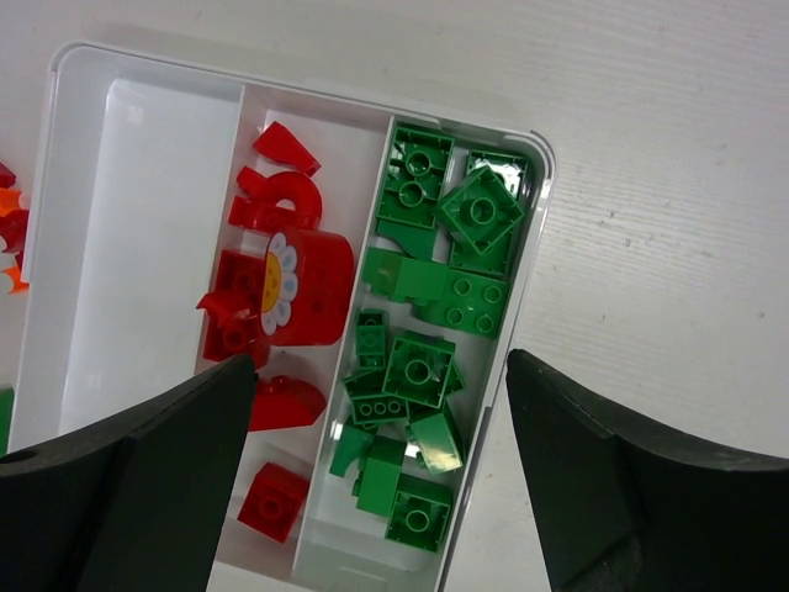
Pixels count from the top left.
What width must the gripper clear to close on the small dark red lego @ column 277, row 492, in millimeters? 32
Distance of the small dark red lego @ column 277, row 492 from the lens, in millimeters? 287
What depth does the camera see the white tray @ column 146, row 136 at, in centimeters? 29.3
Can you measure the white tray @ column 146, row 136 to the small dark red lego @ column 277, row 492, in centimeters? 22.8
